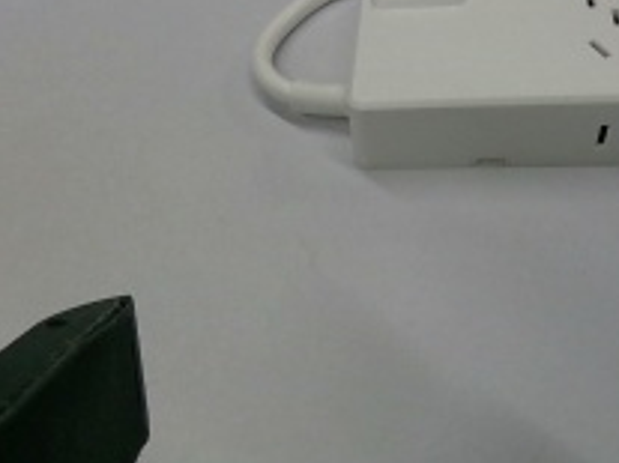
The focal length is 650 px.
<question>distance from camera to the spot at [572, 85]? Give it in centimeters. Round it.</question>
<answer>About 17 centimeters from the camera.</answer>
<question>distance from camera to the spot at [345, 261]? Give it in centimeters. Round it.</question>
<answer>About 18 centimeters from the camera.</answer>
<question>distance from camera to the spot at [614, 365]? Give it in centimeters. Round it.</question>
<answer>About 15 centimeters from the camera.</answer>
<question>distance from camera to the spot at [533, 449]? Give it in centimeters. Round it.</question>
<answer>About 14 centimeters from the camera.</answer>
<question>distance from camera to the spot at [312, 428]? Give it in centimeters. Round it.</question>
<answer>About 15 centimeters from the camera.</answer>
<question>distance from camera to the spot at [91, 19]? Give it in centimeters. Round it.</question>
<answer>About 27 centimeters from the camera.</answer>
